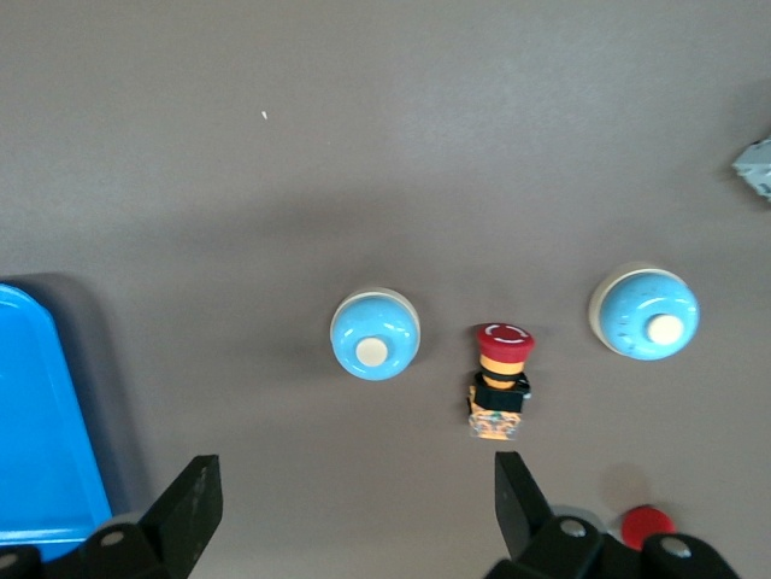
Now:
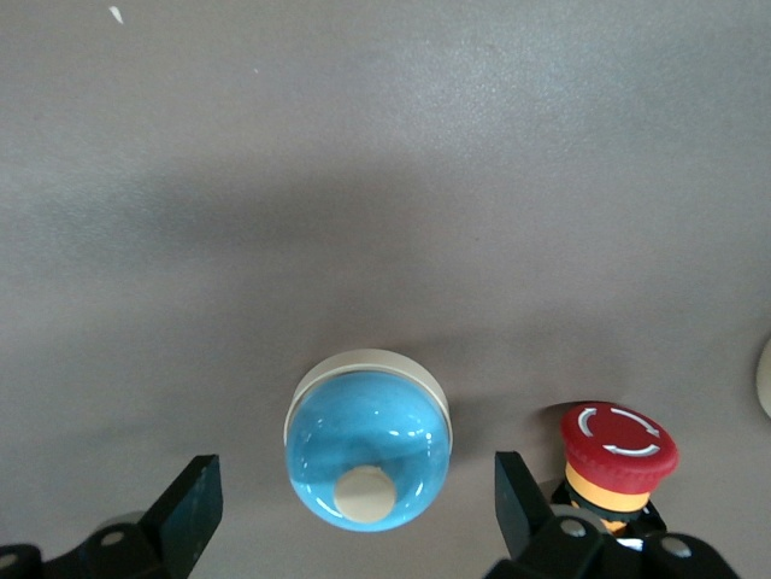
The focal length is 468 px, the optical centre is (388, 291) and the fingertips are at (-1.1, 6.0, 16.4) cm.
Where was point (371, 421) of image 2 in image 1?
[377, 318]
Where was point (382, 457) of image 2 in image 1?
[381, 335]
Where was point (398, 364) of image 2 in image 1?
[392, 294]
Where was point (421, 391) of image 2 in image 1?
[403, 307]
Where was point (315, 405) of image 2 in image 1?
[349, 310]
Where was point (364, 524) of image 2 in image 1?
[369, 367]
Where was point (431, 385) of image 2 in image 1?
[409, 306]
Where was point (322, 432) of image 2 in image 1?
[352, 322]
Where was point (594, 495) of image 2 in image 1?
[492, 365]
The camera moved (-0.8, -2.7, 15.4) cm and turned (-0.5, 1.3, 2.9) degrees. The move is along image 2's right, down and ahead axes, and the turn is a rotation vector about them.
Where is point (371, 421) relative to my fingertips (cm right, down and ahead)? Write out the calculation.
Same point in image 1: (377, 318)
Lens distortion: small
Corrected for the turn = (377, 318) rotated by (0.5, -1.3, -2.9) degrees = (368, 315)
Parallax in y = 315 - 421 = -106 px
Pixels from centre = 315 - 291 = 24 px
Depth = (focal length · move down - pixels from centre · move ahead) / parallax = (468 · (-2.7) - 24 · 15.4) / (-106) = (-1263.6 - 369.6) / (-106) = -1633.2 / (-106) = 15.4 cm
Right of the camera = (x - centre x) · depth / focal length = (371 - 388) · 15.4 / 468 = -0.6 cm
Down from the camera = (y - centre y) · depth / focal length = (421 - 291) · 15.4 / 468 = 4.3 cm
Offset = (right, down, depth) - fingertips = (-0.6, 4.3, 15.4) - (-1.1, 6.0, 16.4) = (0.5, -1.7, -1.0) cm
If I closed now, would that point be between the fingertips? maybe
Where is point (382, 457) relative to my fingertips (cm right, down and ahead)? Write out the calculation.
Same point in image 1: (381, 335)
Lens distortion: small
Corrected for the turn = (381, 335) rotated by (0.5, -1.3, -2.9) degrees = (373, 331)
Parallax in y = 331 - 457 = -126 px
Pixels from centre = 331 - 291 = 40 px
Depth = (focal length · move down - pixels from centre · move ahead) / parallax = (468 · (-2.7) - 40 · 15.4) / (-126) = (-1263.6 - 616) / (-126) = -1879.6 / (-126) = 14.9 cm
Right of the camera = (x - centre x) · depth / focal length = (382 - 388) · 14.9 / 468 = -0.2 cm
Down from the camera = (y - centre y) · depth / focal length = (457 - 291) · 14.9 / 468 = 5.3 cm
Offset = (right, down, depth) - fingertips = (-0.2, 5.3, 14.9) - (-1.1, 6.0, 16.4) = (0.9, -0.7, -1.5) cm
If I closed now, would that point be between the fingertips? yes
